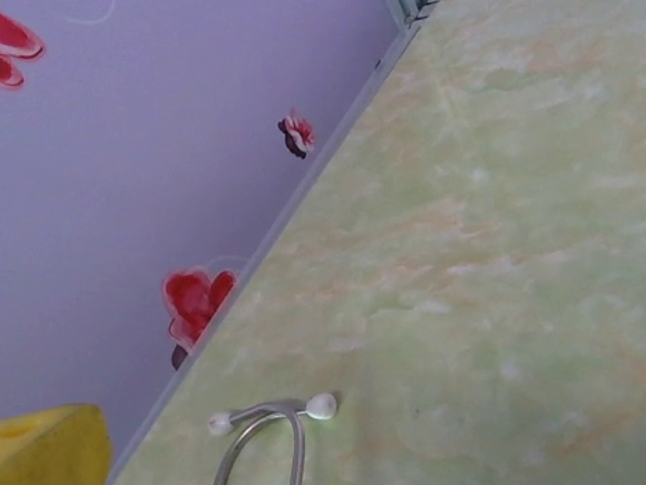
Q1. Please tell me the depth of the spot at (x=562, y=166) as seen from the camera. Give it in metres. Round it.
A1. 0.29 m.

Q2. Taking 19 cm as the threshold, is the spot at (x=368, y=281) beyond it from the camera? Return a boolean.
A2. True

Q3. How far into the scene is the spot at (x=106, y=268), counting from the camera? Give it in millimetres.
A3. 372 mm.

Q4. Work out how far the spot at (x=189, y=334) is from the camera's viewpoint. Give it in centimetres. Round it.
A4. 42 cm.

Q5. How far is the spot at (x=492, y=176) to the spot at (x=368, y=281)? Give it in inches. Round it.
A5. 4 in.

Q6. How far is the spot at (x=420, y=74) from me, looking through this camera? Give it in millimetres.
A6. 436 mm.

